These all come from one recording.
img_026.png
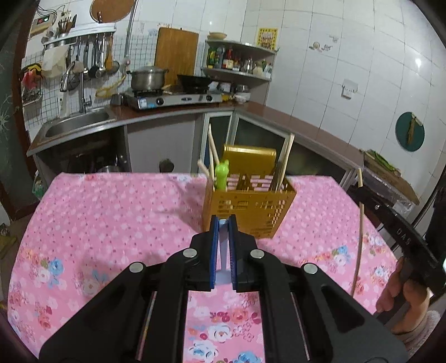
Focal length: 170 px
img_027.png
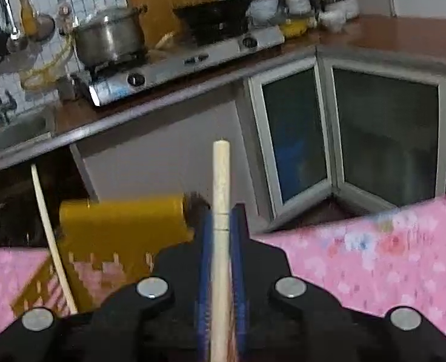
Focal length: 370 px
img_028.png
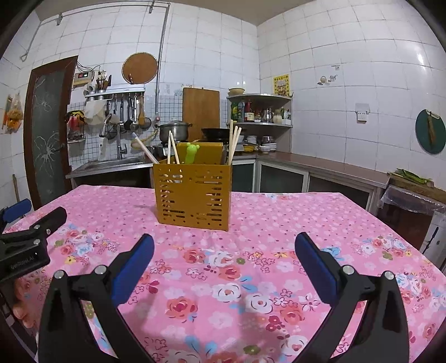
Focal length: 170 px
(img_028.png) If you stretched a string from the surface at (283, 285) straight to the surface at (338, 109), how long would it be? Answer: 167.7 cm
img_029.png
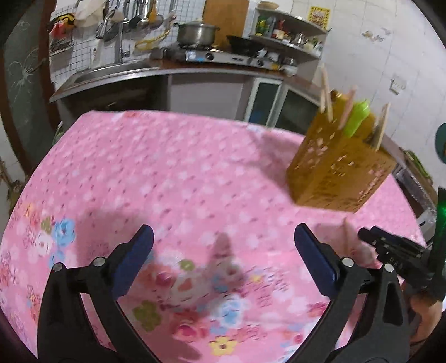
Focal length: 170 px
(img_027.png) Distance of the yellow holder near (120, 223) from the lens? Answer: 27.1 cm
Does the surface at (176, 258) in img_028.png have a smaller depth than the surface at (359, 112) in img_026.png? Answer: yes
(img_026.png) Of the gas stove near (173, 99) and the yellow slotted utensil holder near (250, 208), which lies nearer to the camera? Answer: the yellow slotted utensil holder
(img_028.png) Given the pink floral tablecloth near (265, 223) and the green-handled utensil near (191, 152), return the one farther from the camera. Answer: the pink floral tablecloth
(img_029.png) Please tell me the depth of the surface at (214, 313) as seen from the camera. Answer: 12.6 cm
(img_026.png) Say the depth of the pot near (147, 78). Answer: 91.8 cm
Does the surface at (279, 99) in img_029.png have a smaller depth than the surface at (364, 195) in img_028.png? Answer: no
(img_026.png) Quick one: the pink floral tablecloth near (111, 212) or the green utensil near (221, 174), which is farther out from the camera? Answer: the pink floral tablecloth
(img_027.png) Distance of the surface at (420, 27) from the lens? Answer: 121.0 cm
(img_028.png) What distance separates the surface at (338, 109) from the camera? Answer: 124.8 cm
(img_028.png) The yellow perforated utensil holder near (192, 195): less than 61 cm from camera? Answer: yes
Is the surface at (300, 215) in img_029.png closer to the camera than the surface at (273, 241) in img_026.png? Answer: yes
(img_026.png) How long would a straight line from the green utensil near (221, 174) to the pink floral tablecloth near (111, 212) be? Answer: 27.8 cm
